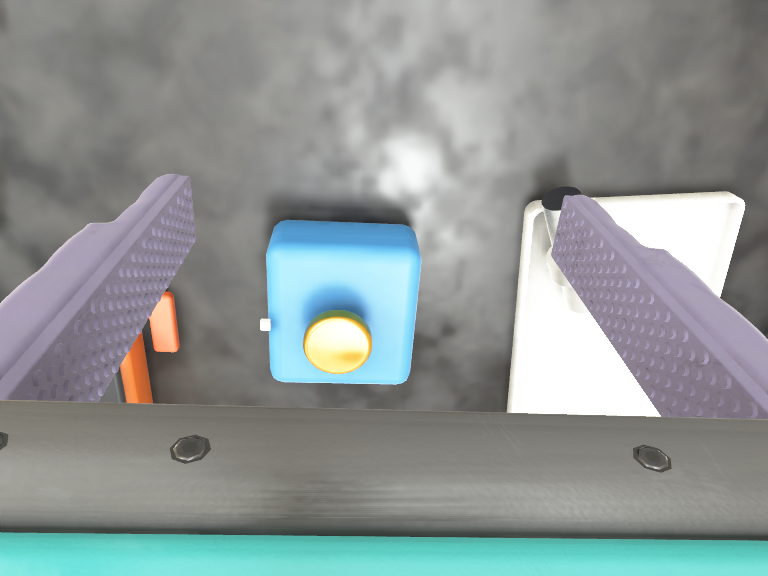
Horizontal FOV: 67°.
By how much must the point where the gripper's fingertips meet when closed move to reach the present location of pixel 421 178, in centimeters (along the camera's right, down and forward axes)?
(3.3, -6.5, 27.1)

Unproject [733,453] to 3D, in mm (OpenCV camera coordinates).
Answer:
(46, 22, 77)

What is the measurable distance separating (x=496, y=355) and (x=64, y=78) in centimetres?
43.1

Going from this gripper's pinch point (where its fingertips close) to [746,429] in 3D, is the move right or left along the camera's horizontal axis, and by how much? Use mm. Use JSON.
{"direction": "right", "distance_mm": 53}

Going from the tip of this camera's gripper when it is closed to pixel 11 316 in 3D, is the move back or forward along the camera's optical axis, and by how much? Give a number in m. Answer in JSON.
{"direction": "back", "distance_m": 0.093}

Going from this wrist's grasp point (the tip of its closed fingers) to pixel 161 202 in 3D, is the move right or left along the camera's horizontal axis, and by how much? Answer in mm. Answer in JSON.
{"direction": "left", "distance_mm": 64}

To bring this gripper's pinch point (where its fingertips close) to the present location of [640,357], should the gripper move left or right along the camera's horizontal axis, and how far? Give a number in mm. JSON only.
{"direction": "right", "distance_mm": 67}

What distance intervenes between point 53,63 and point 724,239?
21.85 inches

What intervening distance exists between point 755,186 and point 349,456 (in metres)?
0.542

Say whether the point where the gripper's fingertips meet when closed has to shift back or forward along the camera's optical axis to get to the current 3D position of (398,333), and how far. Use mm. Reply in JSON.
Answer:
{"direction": "forward", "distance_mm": 264}

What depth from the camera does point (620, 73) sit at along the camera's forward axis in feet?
1.463

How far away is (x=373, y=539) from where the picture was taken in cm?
6.2

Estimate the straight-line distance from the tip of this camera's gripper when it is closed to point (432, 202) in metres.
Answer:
0.288

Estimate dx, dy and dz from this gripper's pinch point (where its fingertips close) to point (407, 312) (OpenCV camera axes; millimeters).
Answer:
(20, 45, 256)

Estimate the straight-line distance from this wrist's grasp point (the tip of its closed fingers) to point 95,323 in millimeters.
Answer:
107

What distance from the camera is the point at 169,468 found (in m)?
0.068

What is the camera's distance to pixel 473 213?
494 millimetres

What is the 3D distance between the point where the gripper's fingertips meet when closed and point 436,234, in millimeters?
300

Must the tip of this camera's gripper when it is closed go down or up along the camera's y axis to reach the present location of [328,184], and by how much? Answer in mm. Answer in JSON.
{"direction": "up", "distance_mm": 60}

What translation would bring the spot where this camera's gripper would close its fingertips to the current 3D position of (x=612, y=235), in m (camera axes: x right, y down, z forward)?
(0.070, 0.009, -0.033)
